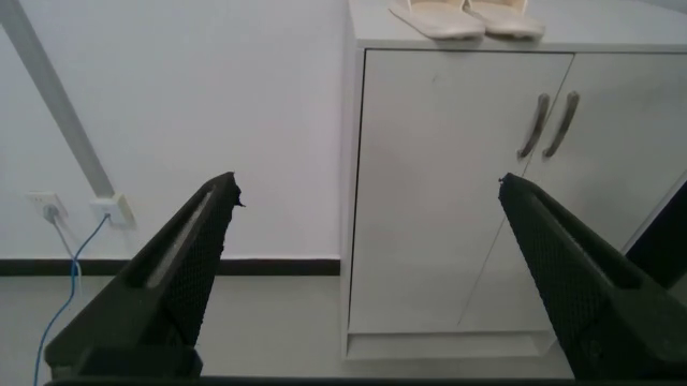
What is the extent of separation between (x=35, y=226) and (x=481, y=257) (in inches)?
34.78

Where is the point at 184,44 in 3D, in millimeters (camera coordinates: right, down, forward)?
(-238, -233, 532)

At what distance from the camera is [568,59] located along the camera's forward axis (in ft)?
1.117

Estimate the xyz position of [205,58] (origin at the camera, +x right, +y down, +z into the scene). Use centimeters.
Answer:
(-21.1, -21.7, 54.6)

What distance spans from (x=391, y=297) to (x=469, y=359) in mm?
317

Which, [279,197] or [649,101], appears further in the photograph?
[279,197]

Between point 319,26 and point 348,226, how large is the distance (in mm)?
306

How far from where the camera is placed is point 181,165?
2.165 feet

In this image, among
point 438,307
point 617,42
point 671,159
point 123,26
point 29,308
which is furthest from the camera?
point 29,308

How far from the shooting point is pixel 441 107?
362 millimetres

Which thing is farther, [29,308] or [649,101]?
[29,308]

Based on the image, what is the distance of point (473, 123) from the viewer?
37.7 centimetres

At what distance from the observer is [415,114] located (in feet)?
1.193

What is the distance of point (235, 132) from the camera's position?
0.623 meters

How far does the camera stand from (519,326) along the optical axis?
2.209 ft

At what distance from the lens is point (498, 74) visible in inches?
13.52

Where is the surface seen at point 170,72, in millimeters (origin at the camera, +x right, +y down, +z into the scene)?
(-271, -199, 555)

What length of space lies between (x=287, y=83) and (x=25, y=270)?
2.548 ft

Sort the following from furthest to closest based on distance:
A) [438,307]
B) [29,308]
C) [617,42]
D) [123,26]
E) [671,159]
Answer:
[29,308]
[438,307]
[123,26]
[671,159]
[617,42]

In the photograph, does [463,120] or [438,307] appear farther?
[438,307]

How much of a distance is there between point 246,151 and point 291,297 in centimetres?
36.4

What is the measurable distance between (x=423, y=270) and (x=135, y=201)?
57.5cm

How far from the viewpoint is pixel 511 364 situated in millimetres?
747
